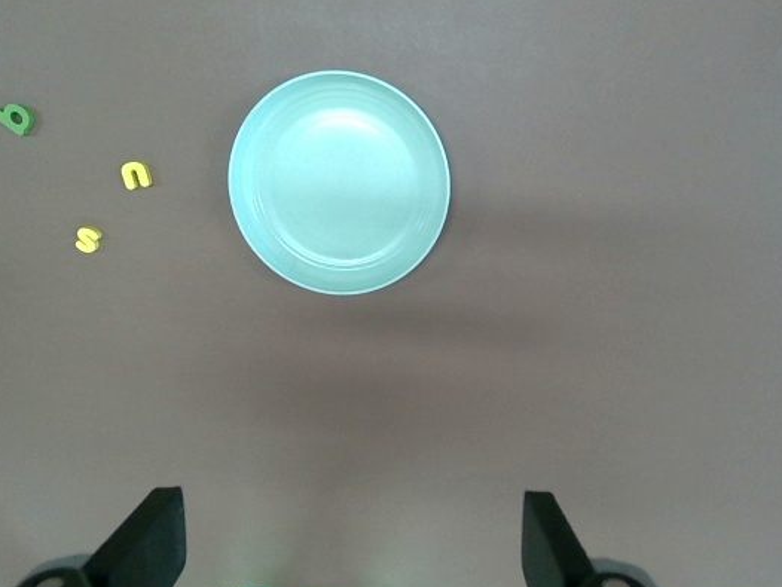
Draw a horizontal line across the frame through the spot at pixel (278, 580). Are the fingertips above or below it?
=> above
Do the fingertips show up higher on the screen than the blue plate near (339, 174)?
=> no
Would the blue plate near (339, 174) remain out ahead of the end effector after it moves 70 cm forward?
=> no
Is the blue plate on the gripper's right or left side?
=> left
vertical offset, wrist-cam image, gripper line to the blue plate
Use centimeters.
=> up 12.9 cm
